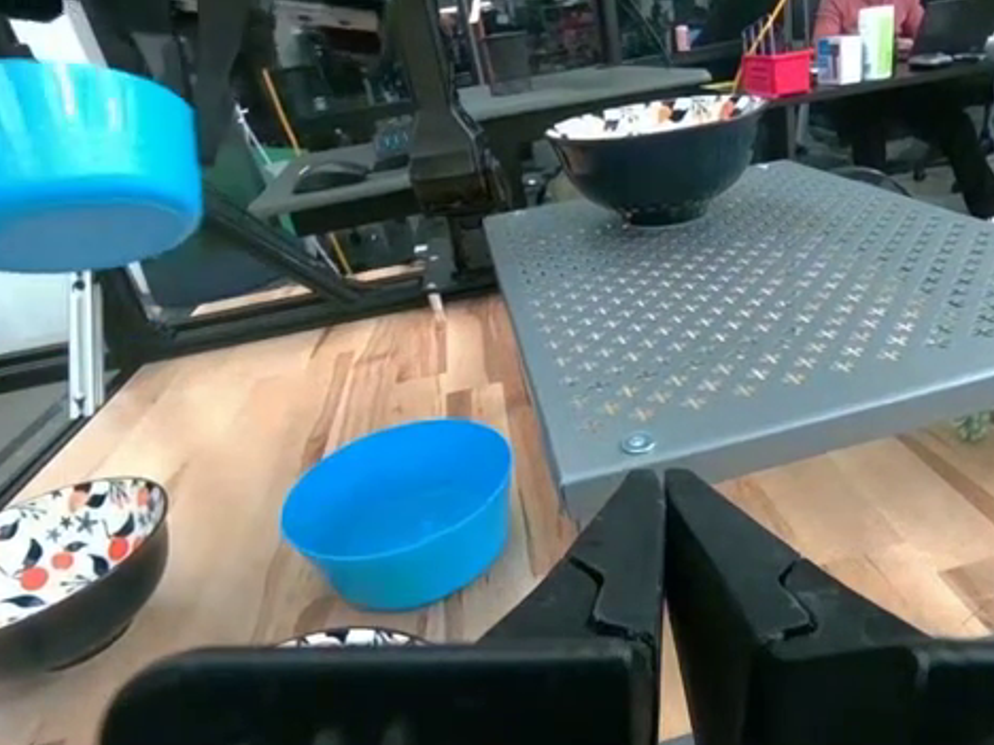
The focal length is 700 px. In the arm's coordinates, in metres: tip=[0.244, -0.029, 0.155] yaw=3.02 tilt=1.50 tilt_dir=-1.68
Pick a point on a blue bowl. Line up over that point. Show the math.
Blue bowl: pixel (398, 508)
Where the gripper would land: below the picture
Gap right in the picture ≈ -0.155 m
Gap up in the picture ≈ 0.249 m
Picture right, in the arm's axes = (cos(yaw), sin(yaw)) = (cos(3.02), sin(3.02)) = (-0.993, 0.121)
Picture up, in the arm's axes = (-sin(yaw), cos(yaw)) = (-0.121, -0.993)
Move = gap right * picture right + gap up * picture up = -0.155 * (-0.993, 0.121) + 0.249 * (-0.121, -0.993) = (0.124, -0.266) m
New position = tip + move = (0.244, -0.029) + (0.124, -0.266) = (0.368, -0.295) m
Distance to move = sqrt(0.124^2 + (-0.266)^2) = 0.293 m
Lined up before moving (within 0.02 m)? 0.293 >= 0.02, so no
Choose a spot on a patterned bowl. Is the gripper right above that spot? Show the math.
Patterned bowl: pixel (28, 591)
Where the gripper would land: below the picture
Gap right in the picture ≈ -0.344 m
Gap up in the picture ≈ 0.195 m
Picture right, in the arm's axes = (cos(yaw), sin(yaw)) = (cos(3.02), sin(3.02)) = (-0.993, 0.121)
Picture up, in the arm's axes = (-sin(yaw), cos(yaw)) = (-0.121, -0.993)
Move = gap right * picture right + gap up * picture up = -0.344 * (-0.993, 0.121) + 0.195 * (-0.121, -0.993) = (0.318, -0.235) m
New position = tip + move = (0.244, -0.029) + (0.318, -0.235) = (0.562, -0.264) m
Distance to move = sqrt(0.318^2 + (-0.235)^2) = 0.395 m
Lined up (within 0.02 m)? 0.395 >= 0.02, so no
